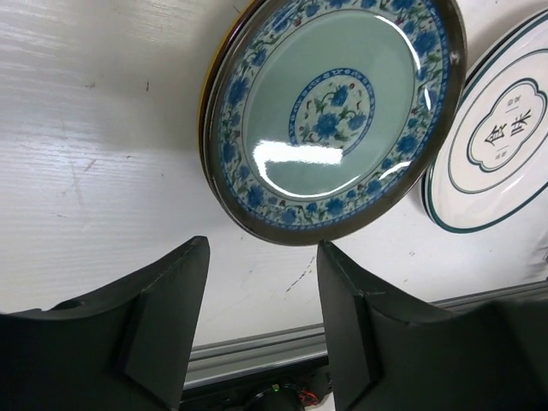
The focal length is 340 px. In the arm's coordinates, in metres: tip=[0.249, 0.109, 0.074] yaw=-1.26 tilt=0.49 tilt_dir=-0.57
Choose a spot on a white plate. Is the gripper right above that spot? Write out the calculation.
White plate: pixel (488, 171)
Going straight down, the gripper lands at: (238, 209)
Offset right in the picture ~ 0.230 m
Offset up in the picture ~ -0.034 m (measured in the arm's xy plane; from this camera angle, the point appears above the landing spot)
Picture right, in the arm's axes = (cos(yaw), sin(yaw)) = (cos(-1.26), sin(-1.26)) = (0.306, -0.952)
Picture up, in the arm's axes = (-sin(yaw), cos(yaw)) = (0.952, 0.306)
Move = offset right * picture right + offset up * picture up = 0.230 * (0.306, -0.952) + (-0.034) * (0.952, 0.306) = (0.038, -0.229) m
New position = tip + move = (0.249, 0.109) + (0.038, -0.229) = (0.287, -0.120) m
Length of the move = sqrt(0.038**2 + (-0.229)**2) = 0.232 m
Lined up (within 0.02 m)? 0.232 >= 0.02, so no
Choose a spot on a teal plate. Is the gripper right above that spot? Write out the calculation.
Teal plate: pixel (336, 98)
Going straight down, the gripper lands at: (238, 209)
Offset right in the picture ~ 0.058 m
Offset up in the picture ~ 0.049 m
Picture right, in the arm's axes = (cos(yaw), sin(yaw)) = (cos(-1.26), sin(-1.26)) = (0.306, -0.952)
Picture up, in the arm's axes = (-sin(yaw), cos(yaw)) = (0.952, 0.306)
Move = offset right * picture right + offset up * picture up = 0.058 * (0.306, -0.952) + 0.049 * (0.952, 0.306) = (0.064, -0.040) m
New position = tip + move = (0.249, 0.109) + (0.064, -0.040) = (0.313, 0.069) m
Length of the move = sqrt(0.064**2 + (-0.040)**2) = 0.075 m
Lined up (within 0.02 m)? 0.075 >= 0.02, so no
